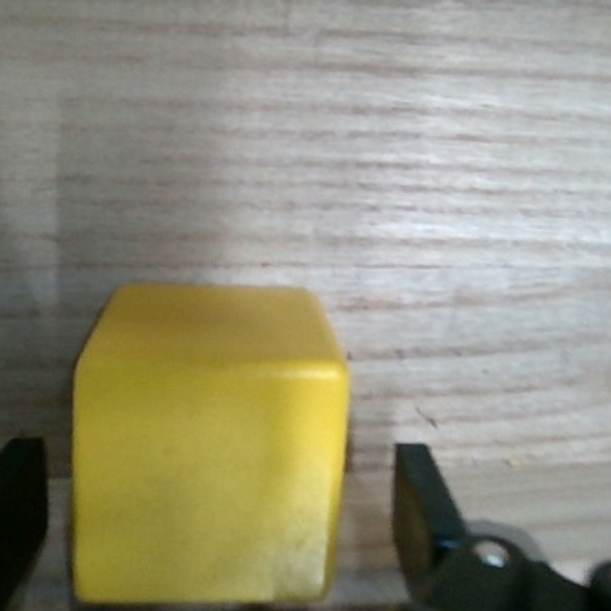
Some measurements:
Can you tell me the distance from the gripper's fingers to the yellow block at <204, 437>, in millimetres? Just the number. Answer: 41
